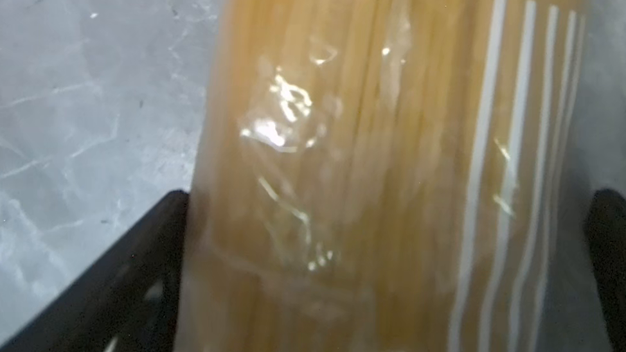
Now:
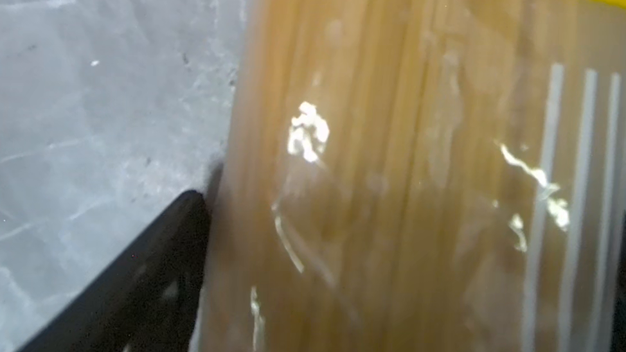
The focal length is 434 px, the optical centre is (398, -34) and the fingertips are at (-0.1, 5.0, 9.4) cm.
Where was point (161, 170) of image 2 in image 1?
[152, 113]
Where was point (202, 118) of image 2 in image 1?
[189, 65]
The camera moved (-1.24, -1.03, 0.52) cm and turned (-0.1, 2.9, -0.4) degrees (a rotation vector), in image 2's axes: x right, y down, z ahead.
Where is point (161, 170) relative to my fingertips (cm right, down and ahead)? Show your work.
In image 1: (152, 113)
Lens distortion: small
With the camera's turn undone = (152, 113) rotated by (0.1, -2.9, 0.4) degrees = (121, 115)
Disparity in y = 115 − 170 = -55 px
Pixels from centre = 115 − (-34) = 149 px
Depth = (focal length × move down − pixels from centre × move ahead) / disparity = (434 × (-1.03) − 149 × 0.52) / (-55) = (-447.02 − 77.48) / (-55) = -524.5 / (-55) = 9.5 cm
Right of the camera ≈ -5.2 cm
Down from the camera ≈ 4.2 cm
From the fingertips = (right, down, depth) − fingertips = (-5.2, 4.2, 9.5) − (-0.1, 5.0, 9.4) = (-5.1, -0.8, 0.1) cm
Is that point where the fingertips would close? no
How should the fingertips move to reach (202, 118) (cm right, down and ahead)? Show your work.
In image 1: (189, 65)
Lens distortion: small
With the camera's turn undone = (189, 65) rotated by (0.1, -2.9, 0.4) degrees = (161, 65)
Disparity in y = 65 − 118 = -53 px
Pixels from centre = 65 − (-34) = 99 px
Depth = (focal length × move down − pixels from centre × move ahead) / disparity = (434 × (-1.03) − 99 × 0.52) / (-53) = (-447.02 − 51.48) / (-53) = -498.5 / (-53) = 9.4 cm
Right of the camera ≈ -4.2 cm
Down from the camera ≈ 3.1 cm
From the fingertips = (right, down, depth) − fingertips = (-4.2, 3.1, 9.4) − (-0.1, 5.0, 9.4) = (-4.1, -1.9, 0.0) cm
Is that point where the fingertips would close? maybe
